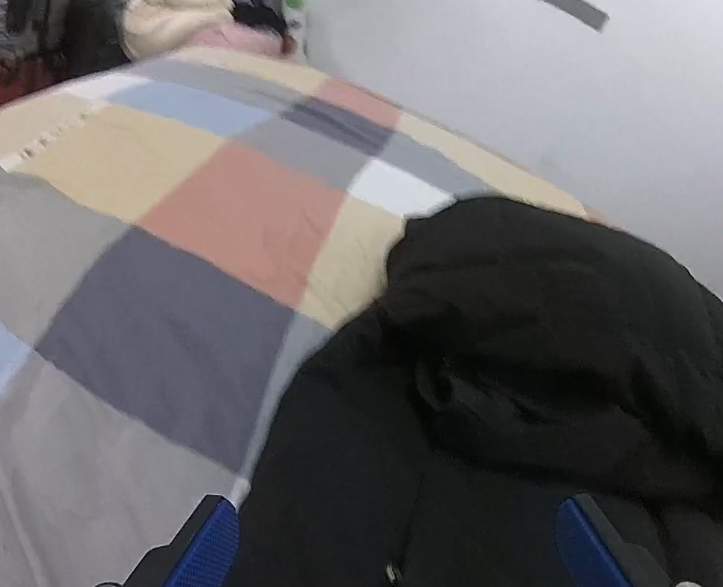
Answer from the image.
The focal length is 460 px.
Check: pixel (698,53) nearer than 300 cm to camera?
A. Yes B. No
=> A
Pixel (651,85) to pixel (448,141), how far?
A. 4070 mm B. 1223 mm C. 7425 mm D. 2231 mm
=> B
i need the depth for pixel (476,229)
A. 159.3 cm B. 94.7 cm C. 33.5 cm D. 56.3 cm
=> C
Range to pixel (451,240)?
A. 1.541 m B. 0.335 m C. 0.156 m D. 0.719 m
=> B
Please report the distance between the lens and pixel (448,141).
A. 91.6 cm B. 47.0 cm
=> A
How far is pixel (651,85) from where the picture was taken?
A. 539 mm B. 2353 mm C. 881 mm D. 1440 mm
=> D
